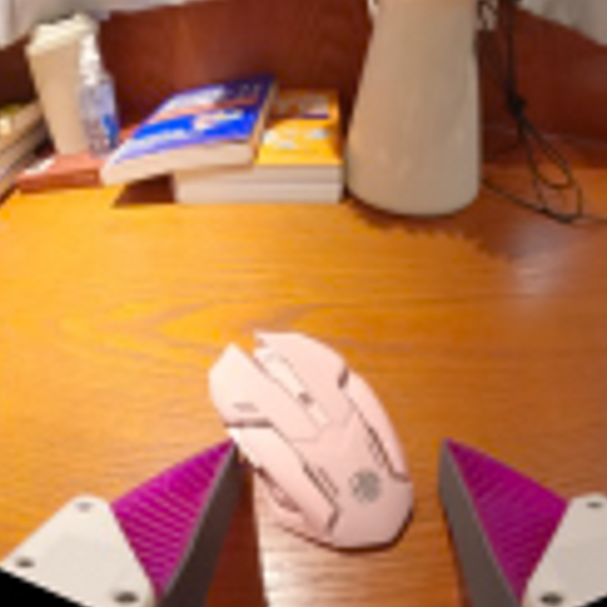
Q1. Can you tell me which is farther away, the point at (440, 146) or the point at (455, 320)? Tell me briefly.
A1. The point at (440, 146) is deeper.

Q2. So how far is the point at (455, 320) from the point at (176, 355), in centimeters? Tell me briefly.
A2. About 17.5 cm apart.

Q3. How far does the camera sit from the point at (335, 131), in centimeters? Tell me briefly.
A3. Its depth is about 39.7 cm.

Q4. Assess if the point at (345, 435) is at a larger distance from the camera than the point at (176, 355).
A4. nope

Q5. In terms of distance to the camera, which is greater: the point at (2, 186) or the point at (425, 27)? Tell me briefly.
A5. Farther: the point at (2, 186)

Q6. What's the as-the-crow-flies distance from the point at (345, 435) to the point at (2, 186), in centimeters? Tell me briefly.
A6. Estimated: 48.7 cm.

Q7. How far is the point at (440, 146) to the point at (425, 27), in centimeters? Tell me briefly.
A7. roughly 9.6 cm

